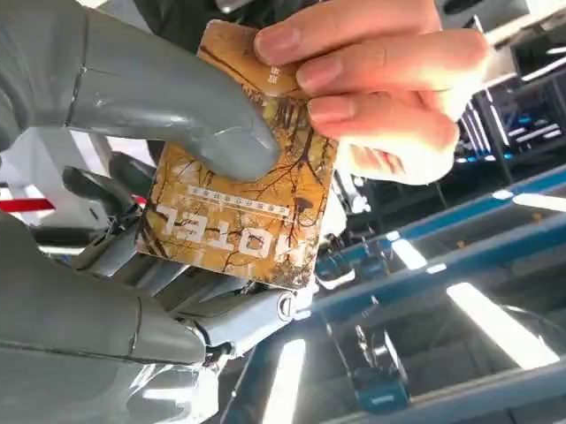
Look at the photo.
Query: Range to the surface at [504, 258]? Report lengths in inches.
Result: 143.7 inches
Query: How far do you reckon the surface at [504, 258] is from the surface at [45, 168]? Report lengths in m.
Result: 3.786 metres
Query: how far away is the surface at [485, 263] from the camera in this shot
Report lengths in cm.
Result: 367.7 centimetres
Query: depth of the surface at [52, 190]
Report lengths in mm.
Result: 1212 millimetres
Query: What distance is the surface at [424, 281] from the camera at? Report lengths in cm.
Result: 371.0 centimetres
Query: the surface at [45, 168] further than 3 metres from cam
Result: no
